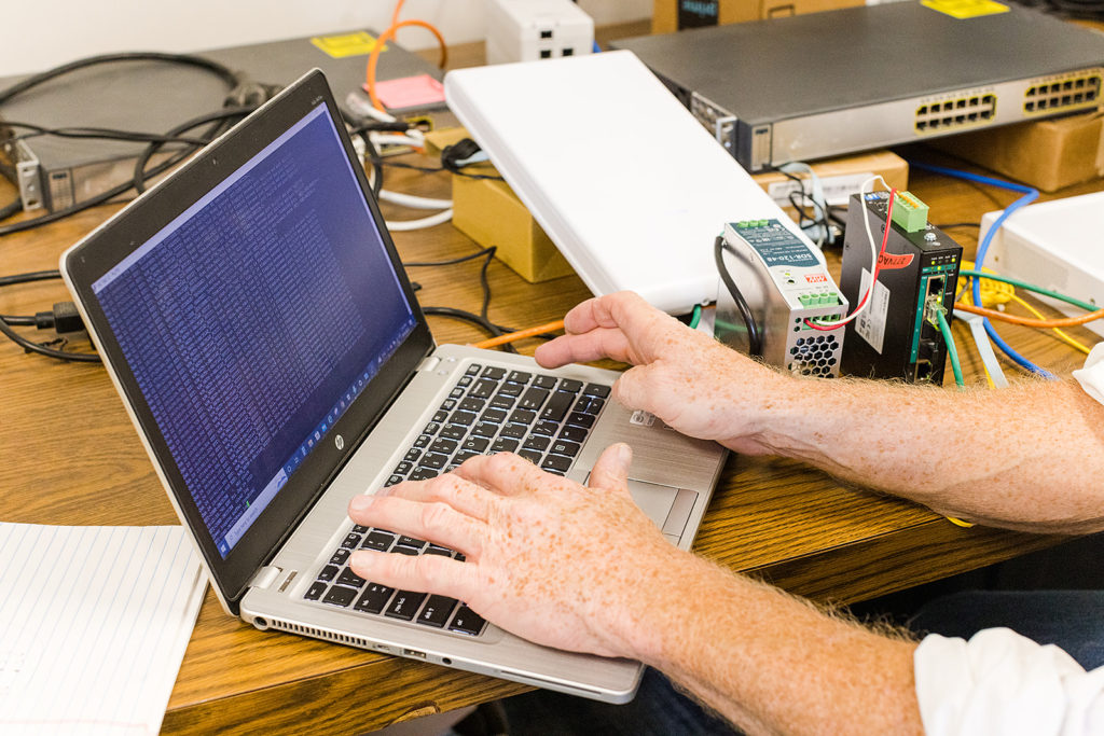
Please tell me the depth of the cardboard box seen at (x=499, y=219) as seen from the camera. [centimeters] Reply in plain English.
Answer: I'd estimate 133.0 cm.
Work out how far the laptop seen at (x=331, y=396) is from the camera's viewpoint. [centimeters] Reply in plain English.
Answer: That's 105.1 cm.
How long is the black electronic device seen at (x=898, y=291) at its longest point (centimeters)? Reply in plain English.
Answer: Around 12.6 cm, longest side.
